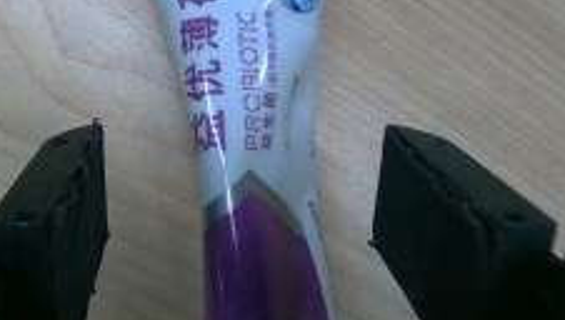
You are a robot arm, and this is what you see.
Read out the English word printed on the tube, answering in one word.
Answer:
PROBIOTIC
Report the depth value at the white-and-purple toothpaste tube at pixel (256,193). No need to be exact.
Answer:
11 centimeters.
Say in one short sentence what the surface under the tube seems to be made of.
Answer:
It seems to be made of light wood or a wood-look laminate.
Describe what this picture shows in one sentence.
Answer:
A white and purple tube with Chinese lettering and the word "PROBIOTIC" lies on a wood-grain surface between two black gripper fingers.
